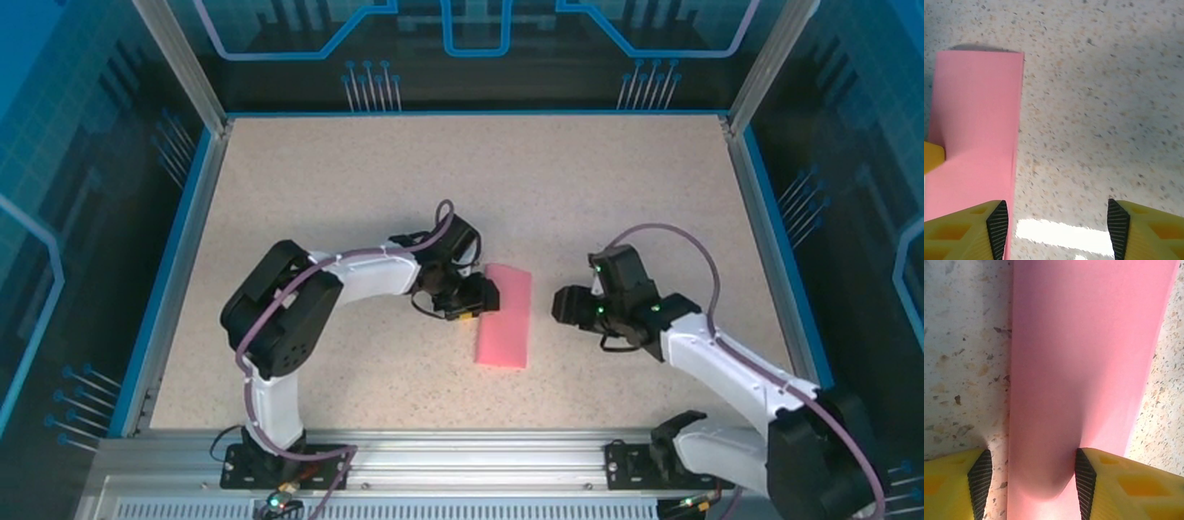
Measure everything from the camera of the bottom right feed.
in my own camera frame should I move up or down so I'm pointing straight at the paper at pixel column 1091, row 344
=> up
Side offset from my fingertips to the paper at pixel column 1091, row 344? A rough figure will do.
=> right by 2 cm
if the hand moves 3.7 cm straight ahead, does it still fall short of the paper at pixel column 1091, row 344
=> no
